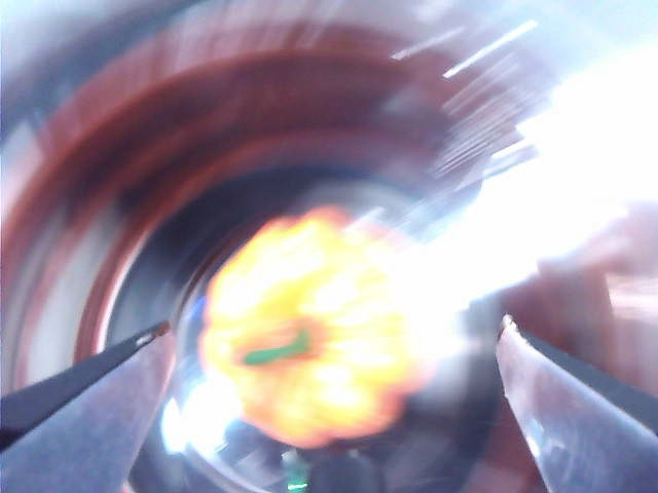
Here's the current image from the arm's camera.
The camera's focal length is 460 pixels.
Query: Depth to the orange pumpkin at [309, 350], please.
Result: 149mm
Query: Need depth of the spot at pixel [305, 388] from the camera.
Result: 153mm
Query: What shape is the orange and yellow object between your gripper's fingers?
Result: It is roundish with a lobed, bumpy outline.
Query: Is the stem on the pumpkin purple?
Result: No, it's green.
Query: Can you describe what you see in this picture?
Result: A blurry, brightly lit view shows an orange and yellow pumpkin with a green stem between two gripper fingers, with dark and reddish-brown curved bands around it and strong white glare on the right.
